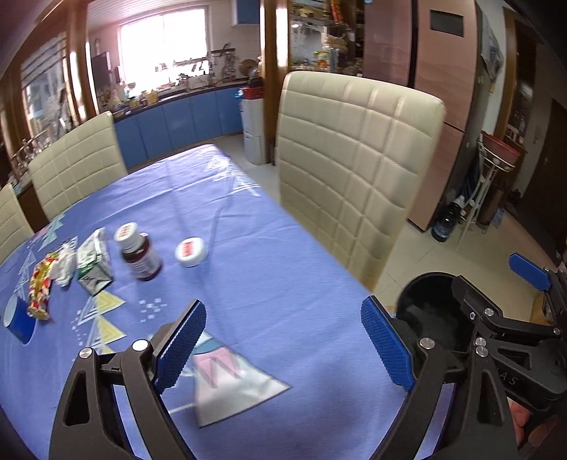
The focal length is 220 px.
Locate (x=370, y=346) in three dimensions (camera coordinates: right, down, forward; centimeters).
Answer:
(8.5, 10.4, 18.3)

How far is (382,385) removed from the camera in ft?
0.501

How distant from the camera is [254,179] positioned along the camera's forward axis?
6.402ft

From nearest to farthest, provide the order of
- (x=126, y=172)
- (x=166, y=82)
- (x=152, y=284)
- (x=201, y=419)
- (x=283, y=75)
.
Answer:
(x=201, y=419) → (x=152, y=284) → (x=126, y=172) → (x=283, y=75) → (x=166, y=82)

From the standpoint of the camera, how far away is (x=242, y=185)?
384mm

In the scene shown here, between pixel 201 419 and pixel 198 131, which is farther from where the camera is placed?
pixel 198 131

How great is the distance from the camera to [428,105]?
21.8 cm

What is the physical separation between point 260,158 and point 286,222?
1.999 m

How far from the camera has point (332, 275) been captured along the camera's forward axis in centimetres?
24.6

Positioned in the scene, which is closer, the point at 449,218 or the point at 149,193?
the point at 149,193

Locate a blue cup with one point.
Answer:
(17, 320)

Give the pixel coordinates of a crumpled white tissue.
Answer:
(65,266)

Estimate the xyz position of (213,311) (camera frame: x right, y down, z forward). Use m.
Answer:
(-0.075, 0.075, 0.214)

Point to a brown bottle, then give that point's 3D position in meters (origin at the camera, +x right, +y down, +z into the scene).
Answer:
[141, 256], at (-0.166, 0.018, 0.215)

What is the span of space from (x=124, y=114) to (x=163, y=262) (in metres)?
3.149

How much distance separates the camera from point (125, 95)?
6.486 feet

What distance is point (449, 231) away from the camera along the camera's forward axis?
4.163ft

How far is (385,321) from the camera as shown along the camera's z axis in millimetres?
85

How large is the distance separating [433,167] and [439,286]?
115.5 centimetres

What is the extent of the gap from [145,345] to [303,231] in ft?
0.841

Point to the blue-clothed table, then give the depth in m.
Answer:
(269,226), 0.304 m

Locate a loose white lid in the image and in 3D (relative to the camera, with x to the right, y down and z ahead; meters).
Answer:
[190, 251], at (-0.116, 0.014, 0.255)
